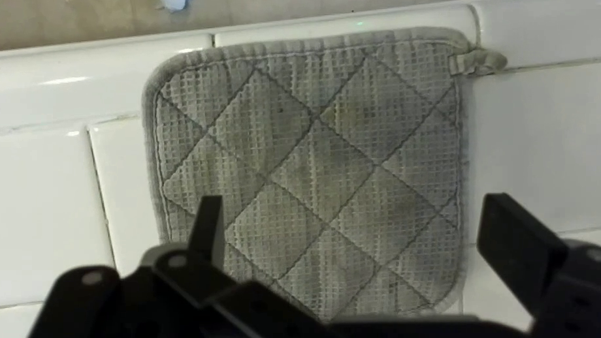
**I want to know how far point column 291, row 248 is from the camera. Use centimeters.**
31.0 cm

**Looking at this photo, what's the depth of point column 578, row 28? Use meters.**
0.297 m

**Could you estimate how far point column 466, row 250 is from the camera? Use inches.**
12.8 in

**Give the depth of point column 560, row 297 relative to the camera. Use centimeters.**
9.8 cm

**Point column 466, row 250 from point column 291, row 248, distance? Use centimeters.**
11.5 cm

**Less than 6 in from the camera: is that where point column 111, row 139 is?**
no

